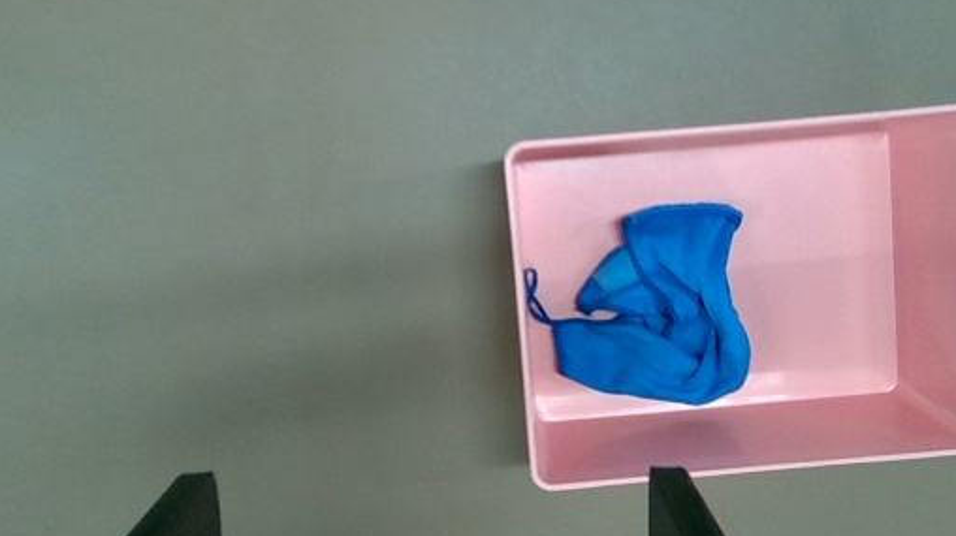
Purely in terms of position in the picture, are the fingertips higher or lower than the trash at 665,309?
Lower.
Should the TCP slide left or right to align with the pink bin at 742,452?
Right.
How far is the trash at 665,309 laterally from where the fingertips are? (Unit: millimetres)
Right by 160 mm.
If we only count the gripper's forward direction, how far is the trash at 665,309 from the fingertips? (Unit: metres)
About 0.41 m.
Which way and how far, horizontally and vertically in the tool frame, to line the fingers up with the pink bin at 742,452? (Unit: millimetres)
Right by 203 mm; down by 153 mm.
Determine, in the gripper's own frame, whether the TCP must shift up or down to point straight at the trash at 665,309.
Down.
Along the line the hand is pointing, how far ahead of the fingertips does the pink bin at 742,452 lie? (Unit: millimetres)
About 347 mm.
